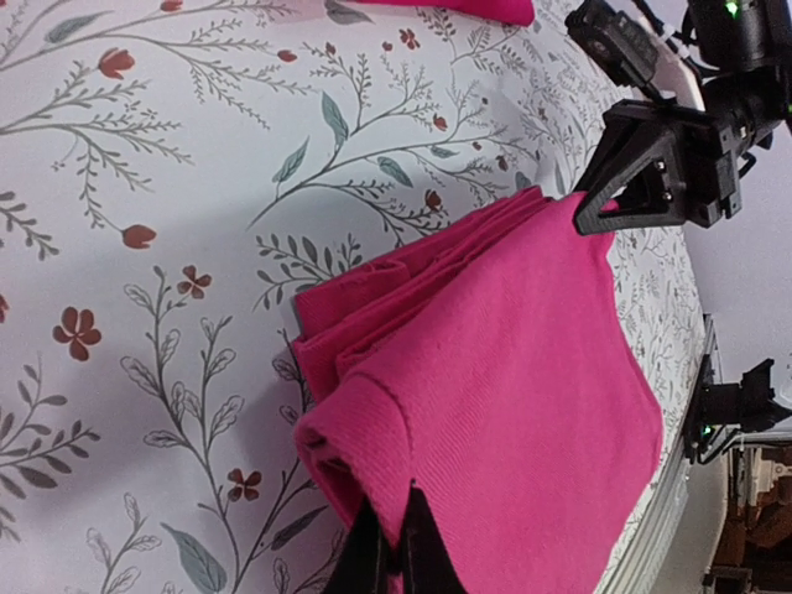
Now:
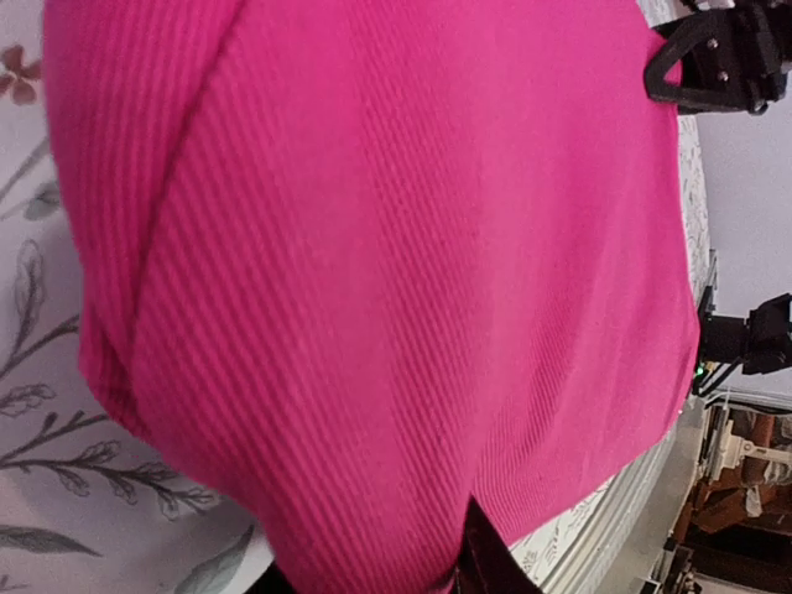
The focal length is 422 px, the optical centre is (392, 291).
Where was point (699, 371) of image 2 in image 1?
[707, 431]
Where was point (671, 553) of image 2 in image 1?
[710, 588]
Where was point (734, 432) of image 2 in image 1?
[765, 458]
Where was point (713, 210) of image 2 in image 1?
[703, 280]
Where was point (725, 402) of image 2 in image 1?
[741, 444]
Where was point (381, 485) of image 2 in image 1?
out of view
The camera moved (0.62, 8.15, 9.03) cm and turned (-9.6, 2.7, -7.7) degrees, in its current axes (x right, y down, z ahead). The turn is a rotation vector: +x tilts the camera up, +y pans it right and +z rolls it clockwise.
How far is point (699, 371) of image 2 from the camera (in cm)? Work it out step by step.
Match in image 1: (707, 431)
Lens distortion: too large to triangulate
Depth by eye ≈ 45.4 cm
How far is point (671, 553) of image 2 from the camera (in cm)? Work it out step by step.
Match in image 1: (710, 588)
Lens distortion: too large to triangulate
Depth by eye ≈ 59.5 cm
